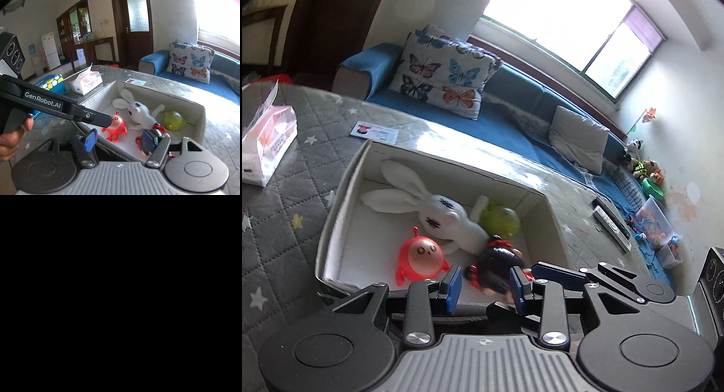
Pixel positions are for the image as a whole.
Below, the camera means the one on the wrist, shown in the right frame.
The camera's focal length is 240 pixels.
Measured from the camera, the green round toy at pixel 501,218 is 1 ft away.
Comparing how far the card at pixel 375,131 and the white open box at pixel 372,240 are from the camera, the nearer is the white open box.
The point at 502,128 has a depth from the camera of 5 ft.
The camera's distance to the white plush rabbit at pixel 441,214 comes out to 1 ft.
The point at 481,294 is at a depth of 1 ft.
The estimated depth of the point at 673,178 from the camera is 6 ft.
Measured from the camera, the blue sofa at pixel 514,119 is 6 ft away.
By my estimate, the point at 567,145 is 6 ft from the camera.
